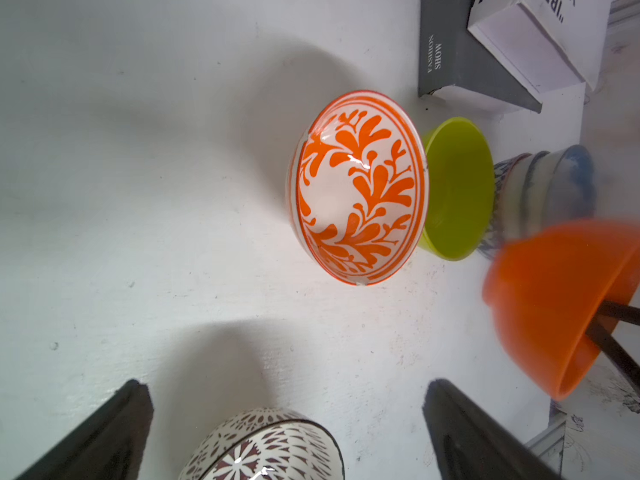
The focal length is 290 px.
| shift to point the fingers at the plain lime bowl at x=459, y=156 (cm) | 15.8 right, 2.4 up |
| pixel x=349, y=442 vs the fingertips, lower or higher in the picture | lower |
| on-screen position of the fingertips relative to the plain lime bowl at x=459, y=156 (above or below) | below |
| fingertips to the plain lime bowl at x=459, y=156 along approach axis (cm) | 20.7 |
